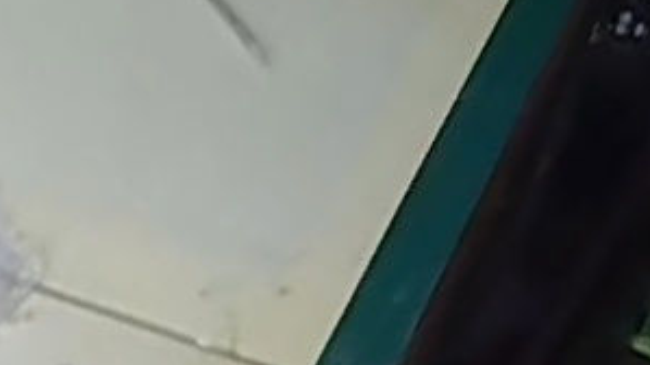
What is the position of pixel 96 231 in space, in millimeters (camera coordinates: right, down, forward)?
(-58, 12, 365)

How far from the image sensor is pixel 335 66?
40.1 centimetres

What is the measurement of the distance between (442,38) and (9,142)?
125 millimetres

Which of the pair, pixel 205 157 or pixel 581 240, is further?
pixel 581 240

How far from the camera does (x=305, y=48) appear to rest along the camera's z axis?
0.405 meters

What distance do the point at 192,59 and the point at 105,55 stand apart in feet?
0.083

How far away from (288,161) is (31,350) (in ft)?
0.275

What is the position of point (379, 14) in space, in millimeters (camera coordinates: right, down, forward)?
(16, -51, 410)

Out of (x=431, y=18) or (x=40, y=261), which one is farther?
(x=431, y=18)

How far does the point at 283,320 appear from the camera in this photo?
13.54 inches

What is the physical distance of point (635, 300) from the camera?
46.8 centimetres

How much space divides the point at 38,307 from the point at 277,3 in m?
0.120

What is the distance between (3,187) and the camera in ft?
1.227

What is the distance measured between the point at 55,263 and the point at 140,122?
0.051 meters

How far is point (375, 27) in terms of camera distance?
408mm

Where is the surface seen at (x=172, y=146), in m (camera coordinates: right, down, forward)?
(-0.041, -0.010, 0.385)

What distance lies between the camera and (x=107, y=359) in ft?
1.116

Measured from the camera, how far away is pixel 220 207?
0.371 metres

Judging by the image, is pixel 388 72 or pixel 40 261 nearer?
pixel 40 261

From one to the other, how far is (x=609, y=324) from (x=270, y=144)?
0.150 m

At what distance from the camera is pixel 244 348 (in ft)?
1.114

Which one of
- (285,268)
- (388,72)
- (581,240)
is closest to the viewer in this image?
(285,268)

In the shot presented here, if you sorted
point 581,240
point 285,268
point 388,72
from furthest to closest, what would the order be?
1. point 581,240
2. point 388,72
3. point 285,268
